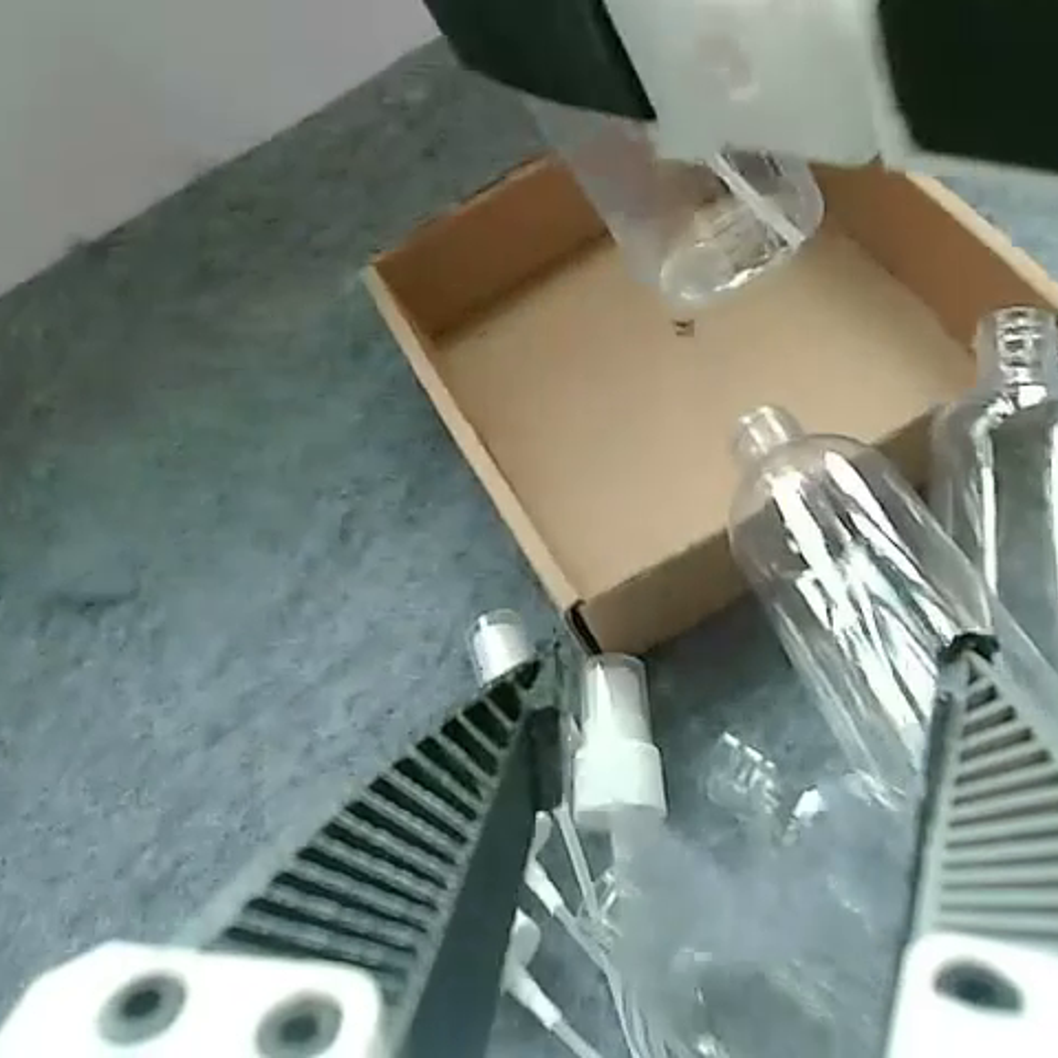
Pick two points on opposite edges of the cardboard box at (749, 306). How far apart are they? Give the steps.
Physical size ≈ 15.5 cm
Edges: (478, 474), (944, 187)
Apparent size = √((944 - 478)² + (474 - 187)²) = 547 px
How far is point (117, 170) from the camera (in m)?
0.426
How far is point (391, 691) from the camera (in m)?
0.288
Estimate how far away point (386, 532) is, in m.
0.317
